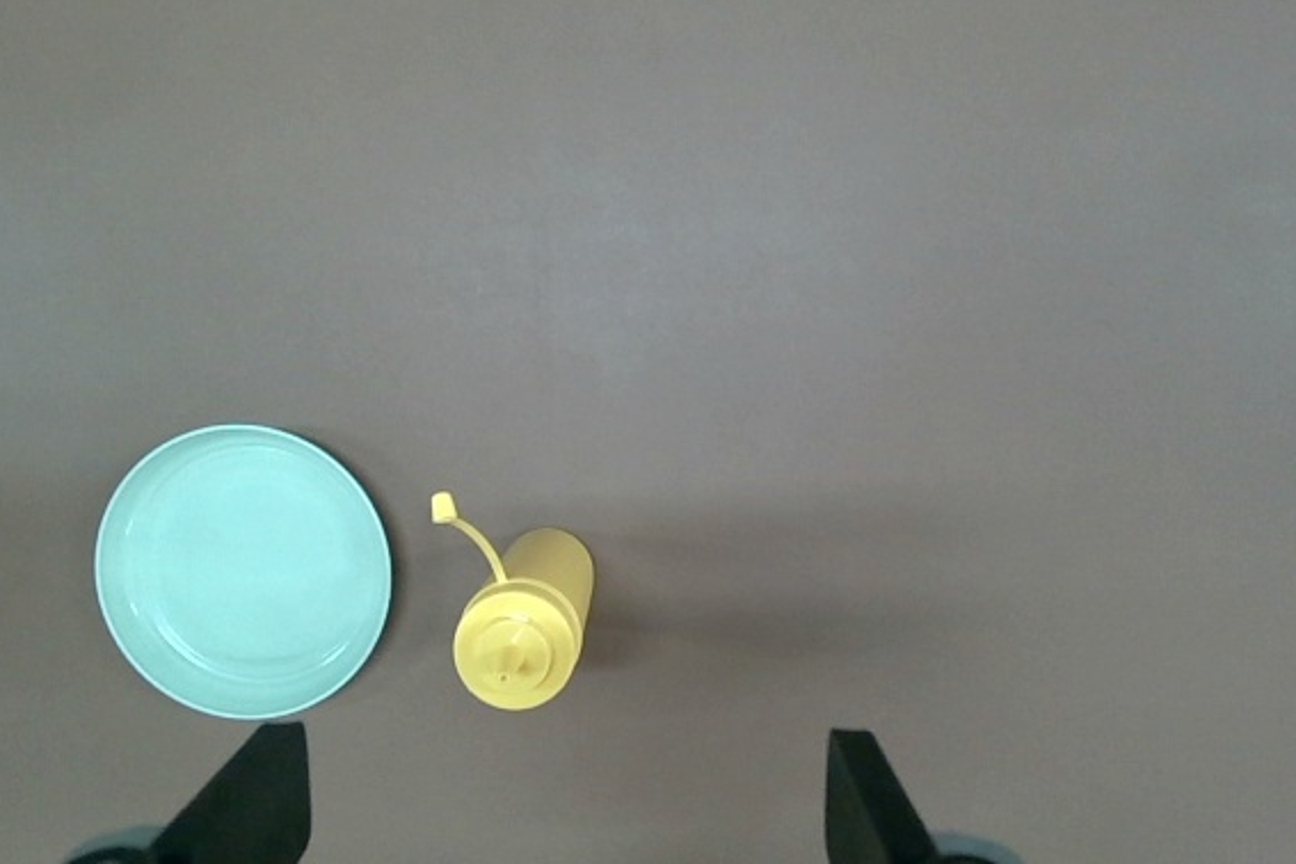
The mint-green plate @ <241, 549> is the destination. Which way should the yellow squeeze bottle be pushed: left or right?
left
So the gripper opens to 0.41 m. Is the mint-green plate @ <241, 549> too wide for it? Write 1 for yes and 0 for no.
0
